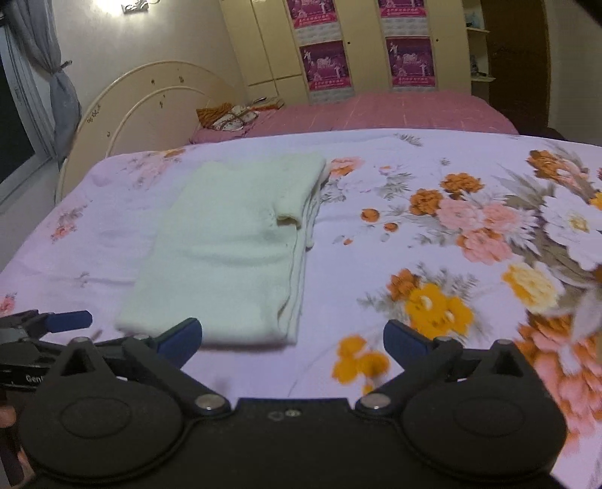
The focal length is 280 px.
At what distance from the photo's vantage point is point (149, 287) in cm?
24.7

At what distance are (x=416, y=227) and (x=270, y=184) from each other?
6.53 inches

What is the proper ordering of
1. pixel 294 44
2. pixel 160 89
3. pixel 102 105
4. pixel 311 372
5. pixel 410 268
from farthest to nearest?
pixel 294 44, pixel 160 89, pixel 102 105, pixel 410 268, pixel 311 372

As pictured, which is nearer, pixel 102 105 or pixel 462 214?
pixel 462 214

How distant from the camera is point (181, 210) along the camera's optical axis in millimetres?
316

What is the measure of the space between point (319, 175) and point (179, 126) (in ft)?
5.106

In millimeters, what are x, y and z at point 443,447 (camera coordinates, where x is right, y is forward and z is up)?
(28, 38, -36)

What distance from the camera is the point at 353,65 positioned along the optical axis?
73.61 inches

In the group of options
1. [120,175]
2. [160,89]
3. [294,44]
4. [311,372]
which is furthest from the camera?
[294,44]

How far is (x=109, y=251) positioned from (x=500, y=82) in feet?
10.391

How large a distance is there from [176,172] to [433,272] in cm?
49.0

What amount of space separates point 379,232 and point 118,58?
164.9cm

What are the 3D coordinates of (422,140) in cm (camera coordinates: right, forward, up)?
(21.0, 39.7, 19.2)

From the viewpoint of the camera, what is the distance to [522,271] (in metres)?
0.190

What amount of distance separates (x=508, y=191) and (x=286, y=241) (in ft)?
0.931

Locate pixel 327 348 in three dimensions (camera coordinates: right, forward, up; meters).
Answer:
(0.023, 0.194, -0.066)

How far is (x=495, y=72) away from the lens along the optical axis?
1698mm

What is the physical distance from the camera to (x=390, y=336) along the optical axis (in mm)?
123

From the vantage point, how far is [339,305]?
220 mm

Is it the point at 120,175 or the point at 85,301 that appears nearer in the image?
the point at 85,301

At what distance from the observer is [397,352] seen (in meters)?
0.116

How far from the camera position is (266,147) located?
1.660 feet

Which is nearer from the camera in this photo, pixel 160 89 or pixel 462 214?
pixel 462 214
